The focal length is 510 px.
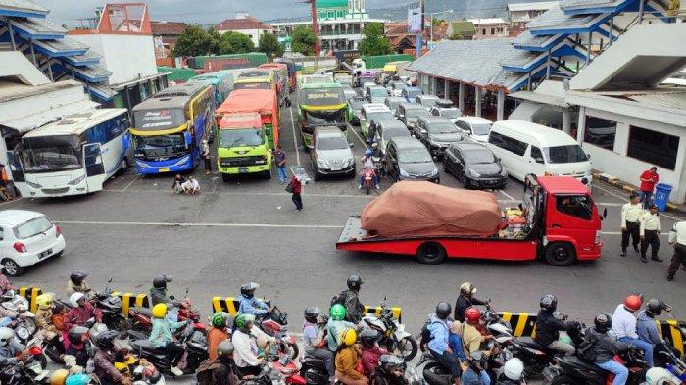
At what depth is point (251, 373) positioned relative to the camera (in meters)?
7.78

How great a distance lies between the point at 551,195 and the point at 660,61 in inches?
522

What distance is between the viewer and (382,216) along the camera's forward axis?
12641 mm

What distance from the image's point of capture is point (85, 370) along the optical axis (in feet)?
23.8

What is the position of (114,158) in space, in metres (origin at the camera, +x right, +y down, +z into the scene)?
(-10.17, -1.52, 22.67)

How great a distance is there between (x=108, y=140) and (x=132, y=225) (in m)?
6.99

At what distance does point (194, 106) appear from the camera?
24.8 metres

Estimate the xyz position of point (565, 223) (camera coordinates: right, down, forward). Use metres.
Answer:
(5.33, 0.75, 12.20)

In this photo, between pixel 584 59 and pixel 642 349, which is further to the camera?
pixel 584 59

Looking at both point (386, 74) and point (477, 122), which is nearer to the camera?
point (477, 122)

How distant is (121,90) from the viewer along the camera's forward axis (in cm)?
3881

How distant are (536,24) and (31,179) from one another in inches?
985

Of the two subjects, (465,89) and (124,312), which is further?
(465,89)

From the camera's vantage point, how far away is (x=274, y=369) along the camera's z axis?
754cm

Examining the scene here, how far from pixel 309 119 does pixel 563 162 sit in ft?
41.9

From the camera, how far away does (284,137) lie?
103 feet

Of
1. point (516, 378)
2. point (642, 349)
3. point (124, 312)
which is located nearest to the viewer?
point (516, 378)

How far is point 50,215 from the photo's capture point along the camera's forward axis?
1834 cm

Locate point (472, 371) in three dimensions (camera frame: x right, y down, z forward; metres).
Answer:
(1.66, 2.29, 6.52)

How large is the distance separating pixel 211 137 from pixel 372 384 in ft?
86.4

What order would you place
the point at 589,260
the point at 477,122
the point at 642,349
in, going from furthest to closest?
1. the point at 477,122
2. the point at 589,260
3. the point at 642,349

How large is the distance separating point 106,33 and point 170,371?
3350 cm

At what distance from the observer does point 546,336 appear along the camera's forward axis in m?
7.87
